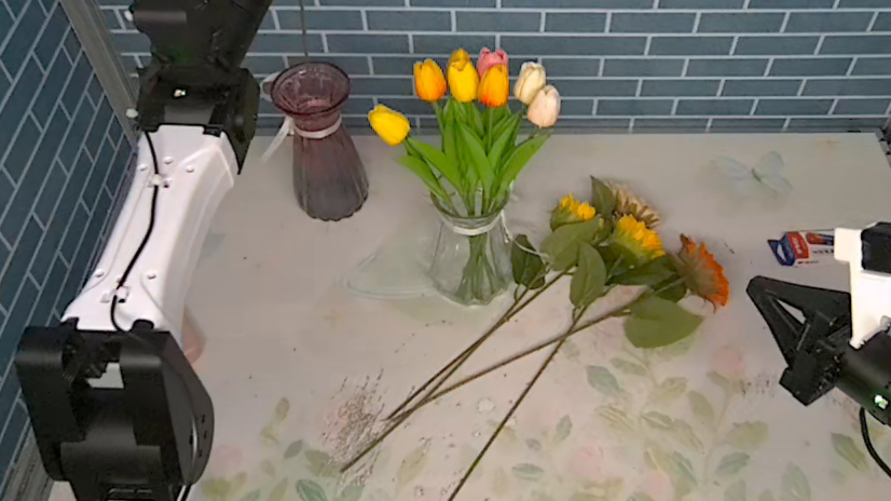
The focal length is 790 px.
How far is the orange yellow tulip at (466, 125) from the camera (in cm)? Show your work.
Opposite edges: (460, 48), (473, 202)
Real size ≈ 18.2 cm
Size in the image = √((473 − 460)² + (202 − 48)²) = 155 px
Distance = focal length × real size / size in the image = 790 × 18.2 / 155 = 92.8 cm
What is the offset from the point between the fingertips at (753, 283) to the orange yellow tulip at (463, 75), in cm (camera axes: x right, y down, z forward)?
-25.8, -20.8, 17.1
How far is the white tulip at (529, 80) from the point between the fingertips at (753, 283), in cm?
32.9
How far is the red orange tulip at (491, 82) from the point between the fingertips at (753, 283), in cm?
33.9
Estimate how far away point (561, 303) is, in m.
1.04
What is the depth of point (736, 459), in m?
0.91
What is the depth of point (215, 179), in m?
0.61
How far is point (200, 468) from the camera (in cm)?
54.2
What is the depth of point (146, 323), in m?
0.50
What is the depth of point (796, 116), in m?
1.25
